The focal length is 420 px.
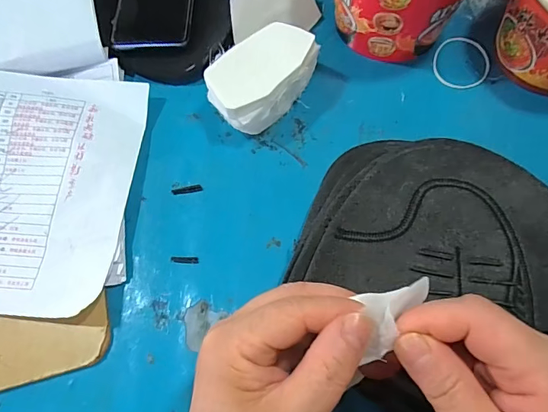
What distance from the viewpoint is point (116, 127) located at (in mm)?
370

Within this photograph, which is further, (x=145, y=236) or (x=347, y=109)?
(x=347, y=109)

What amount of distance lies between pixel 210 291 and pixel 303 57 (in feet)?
0.66

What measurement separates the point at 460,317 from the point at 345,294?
0.184 feet

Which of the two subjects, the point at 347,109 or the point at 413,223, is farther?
the point at 347,109

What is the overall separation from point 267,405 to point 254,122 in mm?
232

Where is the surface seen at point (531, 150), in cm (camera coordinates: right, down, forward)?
(21.6, -4.6, 35.8)

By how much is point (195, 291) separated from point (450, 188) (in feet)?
0.66

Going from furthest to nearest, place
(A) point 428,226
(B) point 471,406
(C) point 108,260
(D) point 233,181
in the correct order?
(D) point 233,181 → (C) point 108,260 → (A) point 428,226 → (B) point 471,406

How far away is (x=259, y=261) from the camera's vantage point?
332 mm

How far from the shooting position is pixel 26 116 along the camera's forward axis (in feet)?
1.21

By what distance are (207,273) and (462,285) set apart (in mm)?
182

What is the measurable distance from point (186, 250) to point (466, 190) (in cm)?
21.4

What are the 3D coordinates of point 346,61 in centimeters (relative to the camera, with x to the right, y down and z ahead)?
(6.7, -13.4, 39.7)

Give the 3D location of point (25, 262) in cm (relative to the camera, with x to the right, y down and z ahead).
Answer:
(-19.4, 4.4, 32.7)

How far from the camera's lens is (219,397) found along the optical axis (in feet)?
0.60

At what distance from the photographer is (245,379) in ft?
0.60

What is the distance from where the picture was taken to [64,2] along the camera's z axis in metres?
0.38

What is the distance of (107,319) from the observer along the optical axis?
316 mm

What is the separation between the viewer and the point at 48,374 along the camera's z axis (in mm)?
303

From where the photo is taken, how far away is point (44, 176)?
1.152 ft

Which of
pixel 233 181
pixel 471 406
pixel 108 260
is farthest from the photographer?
pixel 233 181

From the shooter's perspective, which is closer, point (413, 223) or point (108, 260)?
point (413, 223)
